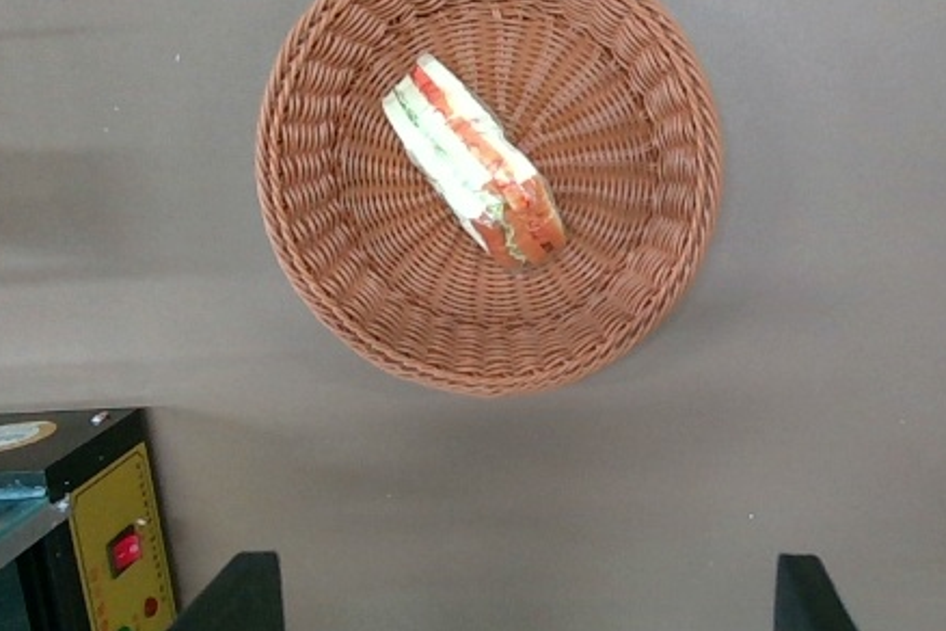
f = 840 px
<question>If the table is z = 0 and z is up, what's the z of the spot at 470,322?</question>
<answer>1.6 cm.</answer>
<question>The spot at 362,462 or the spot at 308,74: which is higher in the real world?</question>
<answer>The spot at 308,74.</answer>
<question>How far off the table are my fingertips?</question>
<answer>43.9 cm.</answer>
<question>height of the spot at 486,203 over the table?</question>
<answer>13.2 cm.</answer>
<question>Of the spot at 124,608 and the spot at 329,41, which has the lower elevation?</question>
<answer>The spot at 329,41.</answer>
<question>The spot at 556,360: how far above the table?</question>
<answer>4.7 cm.</answer>
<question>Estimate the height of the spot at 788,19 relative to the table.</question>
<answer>0.0 cm.</answer>
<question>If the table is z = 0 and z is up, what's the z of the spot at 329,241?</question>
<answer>2.8 cm.</answer>
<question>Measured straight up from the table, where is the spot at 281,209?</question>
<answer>5.6 cm.</answer>
